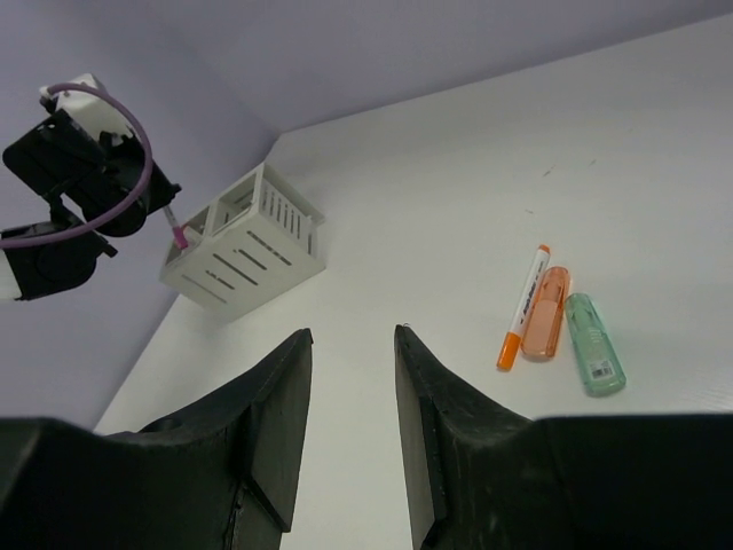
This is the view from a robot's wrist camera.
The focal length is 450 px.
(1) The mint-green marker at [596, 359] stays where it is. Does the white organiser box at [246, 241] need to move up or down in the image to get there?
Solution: Down.
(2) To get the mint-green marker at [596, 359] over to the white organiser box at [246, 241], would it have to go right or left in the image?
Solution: Left.
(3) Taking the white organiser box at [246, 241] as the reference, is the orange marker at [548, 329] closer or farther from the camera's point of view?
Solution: Closer.
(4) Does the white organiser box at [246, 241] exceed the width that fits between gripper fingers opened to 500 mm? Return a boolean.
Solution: False
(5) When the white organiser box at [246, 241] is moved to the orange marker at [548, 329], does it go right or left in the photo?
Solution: Right.
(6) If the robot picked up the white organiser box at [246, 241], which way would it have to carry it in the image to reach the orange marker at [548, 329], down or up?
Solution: Down.
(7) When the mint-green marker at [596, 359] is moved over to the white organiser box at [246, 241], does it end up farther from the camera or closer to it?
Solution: Farther.
